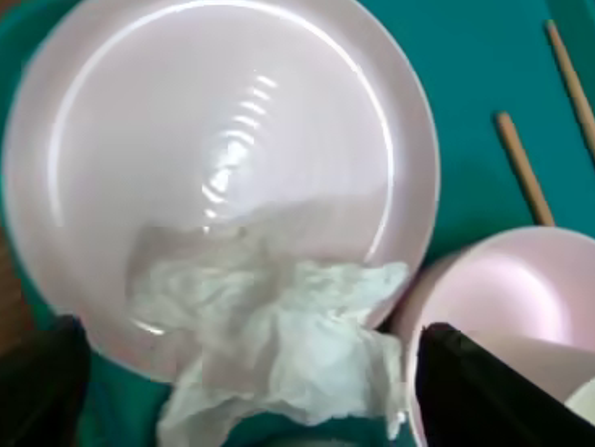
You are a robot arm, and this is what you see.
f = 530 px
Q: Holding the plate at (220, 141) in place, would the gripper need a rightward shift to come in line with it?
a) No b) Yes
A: a)
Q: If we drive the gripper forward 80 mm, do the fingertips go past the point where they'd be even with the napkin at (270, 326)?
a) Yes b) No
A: b)
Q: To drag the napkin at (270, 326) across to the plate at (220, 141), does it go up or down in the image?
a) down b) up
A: b)
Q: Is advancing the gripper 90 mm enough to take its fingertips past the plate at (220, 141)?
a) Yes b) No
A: b)
